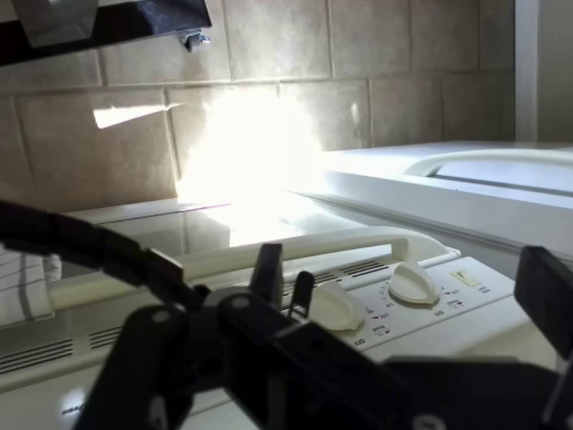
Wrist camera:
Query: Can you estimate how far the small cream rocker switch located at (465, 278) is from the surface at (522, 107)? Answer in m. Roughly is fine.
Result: 1.36
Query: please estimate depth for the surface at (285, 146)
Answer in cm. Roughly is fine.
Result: 128
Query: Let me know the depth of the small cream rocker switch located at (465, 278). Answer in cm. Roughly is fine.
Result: 45
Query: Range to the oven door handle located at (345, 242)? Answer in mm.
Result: 453
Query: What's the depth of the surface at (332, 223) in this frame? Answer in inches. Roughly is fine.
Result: 33
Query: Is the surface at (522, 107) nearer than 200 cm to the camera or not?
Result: Yes.
